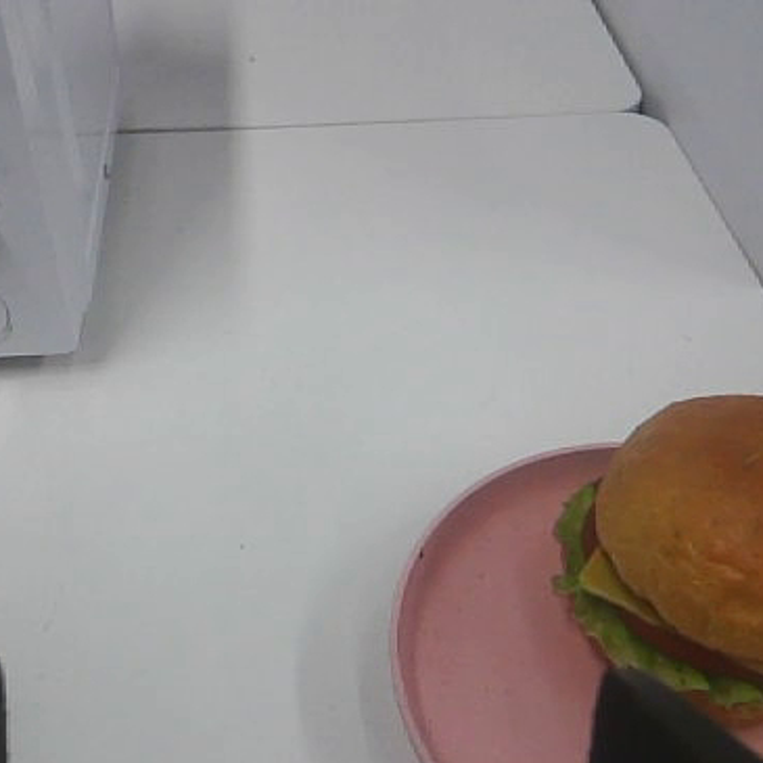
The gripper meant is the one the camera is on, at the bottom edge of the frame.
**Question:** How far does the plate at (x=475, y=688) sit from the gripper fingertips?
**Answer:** about 11.4 inches

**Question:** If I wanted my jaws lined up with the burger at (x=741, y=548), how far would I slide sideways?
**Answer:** 5.6 inches right

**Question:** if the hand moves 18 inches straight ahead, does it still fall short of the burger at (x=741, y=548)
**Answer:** nope

